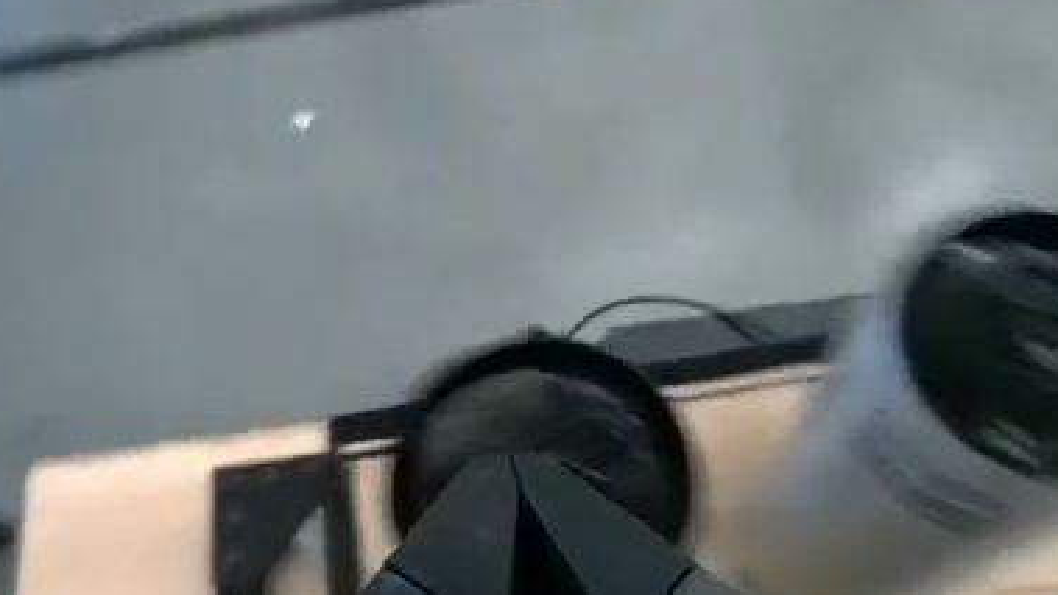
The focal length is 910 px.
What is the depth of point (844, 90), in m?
1.62
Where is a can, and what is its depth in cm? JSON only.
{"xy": [1020, 389], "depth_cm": 15.2}
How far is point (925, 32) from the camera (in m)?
1.66
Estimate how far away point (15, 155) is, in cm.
179.7
